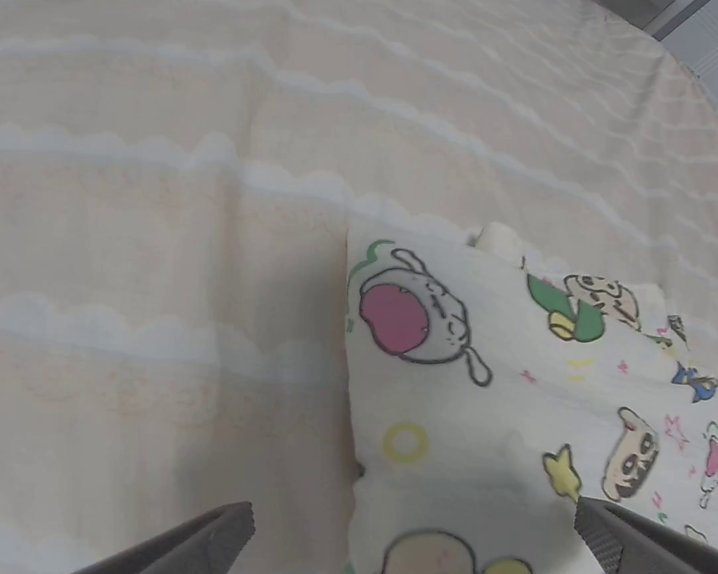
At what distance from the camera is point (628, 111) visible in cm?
38.7

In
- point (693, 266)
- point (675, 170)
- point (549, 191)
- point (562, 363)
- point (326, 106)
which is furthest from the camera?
point (675, 170)

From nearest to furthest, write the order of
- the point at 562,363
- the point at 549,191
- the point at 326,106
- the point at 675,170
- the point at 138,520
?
the point at 138,520 < the point at 562,363 < the point at 326,106 < the point at 549,191 < the point at 675,170

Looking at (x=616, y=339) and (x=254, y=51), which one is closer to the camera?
(x=616, y=339)

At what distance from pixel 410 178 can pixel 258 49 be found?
0.401 ft

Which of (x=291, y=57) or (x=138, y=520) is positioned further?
(x=291, y=57)

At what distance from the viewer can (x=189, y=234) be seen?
129 millimetres

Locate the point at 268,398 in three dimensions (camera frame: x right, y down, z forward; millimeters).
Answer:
(-31, 37, 112)

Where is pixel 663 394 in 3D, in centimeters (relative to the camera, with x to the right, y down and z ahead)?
(15.1, 4.9, 12.4)

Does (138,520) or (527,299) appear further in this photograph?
(527,299)

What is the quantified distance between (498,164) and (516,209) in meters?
0.036

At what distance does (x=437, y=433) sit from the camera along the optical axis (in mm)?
84

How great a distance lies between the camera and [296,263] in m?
0.136

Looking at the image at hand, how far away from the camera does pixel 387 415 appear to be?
9.0 cm

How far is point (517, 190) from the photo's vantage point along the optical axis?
205 mm

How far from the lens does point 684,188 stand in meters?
0.362

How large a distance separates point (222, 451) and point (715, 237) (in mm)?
620

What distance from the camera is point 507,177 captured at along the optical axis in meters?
0.207

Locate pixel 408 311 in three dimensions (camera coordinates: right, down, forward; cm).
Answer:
(1.5, 0.8, 10.5)

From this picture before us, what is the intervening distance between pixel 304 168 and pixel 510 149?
0.492ft

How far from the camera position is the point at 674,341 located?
16.0 centimetres

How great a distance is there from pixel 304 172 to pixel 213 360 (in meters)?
0.091

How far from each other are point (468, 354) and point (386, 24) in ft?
0.903
